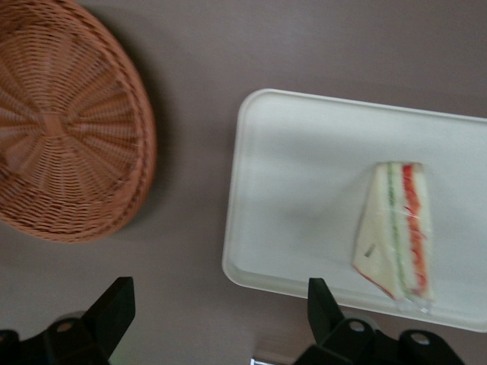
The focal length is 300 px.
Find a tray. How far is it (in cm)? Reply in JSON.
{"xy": [304, 166], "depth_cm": 35.4}
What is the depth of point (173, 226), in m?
0.410
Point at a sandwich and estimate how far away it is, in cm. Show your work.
Position in the image: (397, 228)
Opposite edges: (391, 162), (392, 298)
Size in pixels = √((392 − 391)² + (298 − 162)²) = 136 px
Physical size ≈ 14.6 cm
Depth = focal length × physical size / size in pixels = 300 × 14.6 / 136 = 32.2 cm
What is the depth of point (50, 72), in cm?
34.5
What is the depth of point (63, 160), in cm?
38.5
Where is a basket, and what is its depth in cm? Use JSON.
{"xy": [65, 121], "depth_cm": 36.3}
